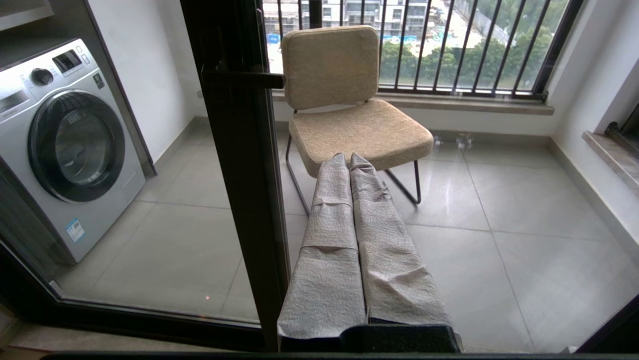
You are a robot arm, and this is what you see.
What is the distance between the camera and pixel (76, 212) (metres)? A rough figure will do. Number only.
1.37

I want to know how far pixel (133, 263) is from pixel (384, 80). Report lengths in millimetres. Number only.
1758

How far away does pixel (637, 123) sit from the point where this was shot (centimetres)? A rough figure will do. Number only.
160

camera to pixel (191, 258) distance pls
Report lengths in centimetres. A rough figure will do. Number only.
149

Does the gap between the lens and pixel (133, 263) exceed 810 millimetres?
Yes.

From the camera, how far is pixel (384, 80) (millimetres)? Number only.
2115

